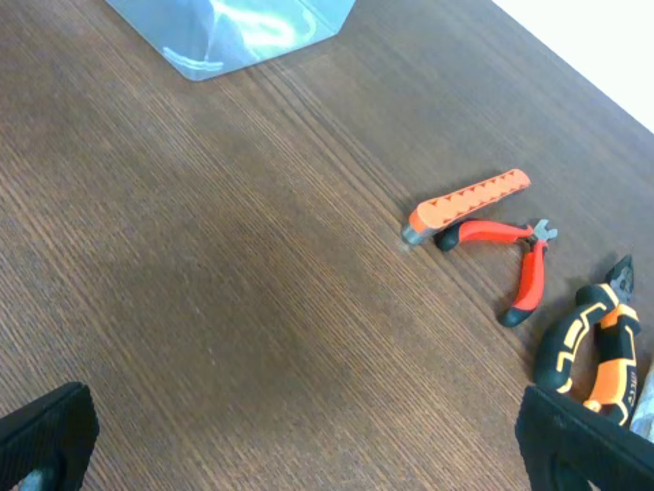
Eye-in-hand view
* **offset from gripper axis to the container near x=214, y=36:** Left: 5 cm, up: 7 cm
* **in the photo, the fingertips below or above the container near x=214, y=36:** Below
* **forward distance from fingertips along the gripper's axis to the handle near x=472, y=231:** 19 cm
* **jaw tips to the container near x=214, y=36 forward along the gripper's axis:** 22 cm
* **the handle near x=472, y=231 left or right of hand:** Right
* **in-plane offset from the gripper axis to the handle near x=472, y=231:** Right: 11 cm, down: 4 cm
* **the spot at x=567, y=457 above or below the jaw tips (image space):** Below
